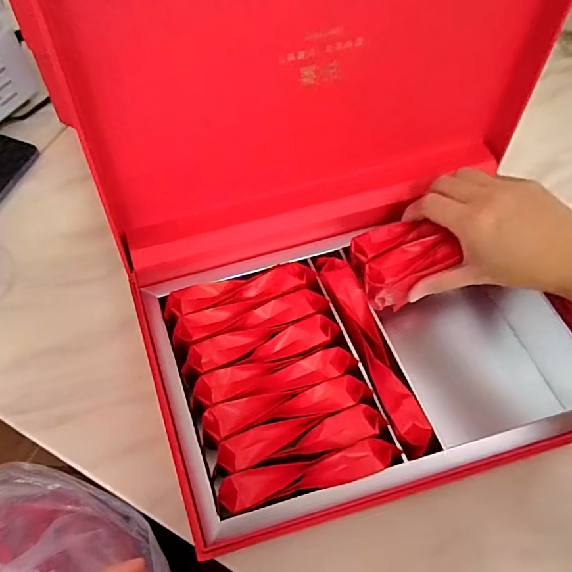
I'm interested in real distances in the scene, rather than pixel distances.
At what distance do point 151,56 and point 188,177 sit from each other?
0.310ft

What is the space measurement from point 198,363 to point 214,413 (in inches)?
1.80

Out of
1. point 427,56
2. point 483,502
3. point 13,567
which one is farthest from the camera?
point 427,56

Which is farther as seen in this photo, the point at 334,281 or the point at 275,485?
the point at 334,281

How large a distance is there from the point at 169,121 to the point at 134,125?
0.111 feet

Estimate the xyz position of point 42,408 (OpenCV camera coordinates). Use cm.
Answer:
(-22.0, 11.0, 34.1)

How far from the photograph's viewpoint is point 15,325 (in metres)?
0.39

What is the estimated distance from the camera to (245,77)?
390mm

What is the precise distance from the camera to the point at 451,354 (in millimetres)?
532

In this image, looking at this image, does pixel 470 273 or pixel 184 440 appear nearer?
pixel 184 440

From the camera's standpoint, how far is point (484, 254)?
1.225 ft

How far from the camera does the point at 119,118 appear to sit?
32.7 cm

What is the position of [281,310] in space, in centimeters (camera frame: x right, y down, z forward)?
(-0.9, 2.5, 37.4)

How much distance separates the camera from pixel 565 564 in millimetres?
352

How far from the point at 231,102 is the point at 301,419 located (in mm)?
270

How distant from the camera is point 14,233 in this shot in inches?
17.85

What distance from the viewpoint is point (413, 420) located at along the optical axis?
1.084 ft

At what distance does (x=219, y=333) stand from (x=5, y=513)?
0.26m

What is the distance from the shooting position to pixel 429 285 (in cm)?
40.9

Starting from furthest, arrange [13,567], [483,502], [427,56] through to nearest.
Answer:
[427,56], [483,502], [13,567]

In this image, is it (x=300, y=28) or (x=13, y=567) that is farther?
(x=300, y=28)

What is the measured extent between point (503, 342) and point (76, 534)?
1.487 feet

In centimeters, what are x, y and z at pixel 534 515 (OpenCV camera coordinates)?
(20.2, 19.6, 37.2)
